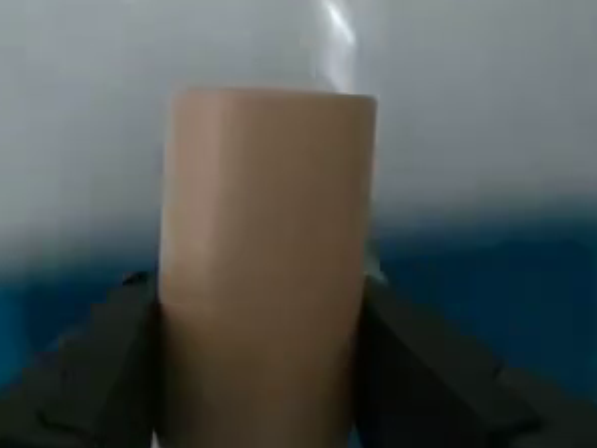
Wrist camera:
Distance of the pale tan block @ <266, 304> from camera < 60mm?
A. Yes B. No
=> B
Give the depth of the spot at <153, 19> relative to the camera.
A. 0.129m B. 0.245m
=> B
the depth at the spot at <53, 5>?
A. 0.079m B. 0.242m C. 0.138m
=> B
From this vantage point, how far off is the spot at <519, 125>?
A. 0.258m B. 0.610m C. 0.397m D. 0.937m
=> A
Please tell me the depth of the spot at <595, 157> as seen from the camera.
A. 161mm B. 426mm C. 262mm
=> C
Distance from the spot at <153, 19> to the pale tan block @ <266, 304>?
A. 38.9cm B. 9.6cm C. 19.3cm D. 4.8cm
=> C
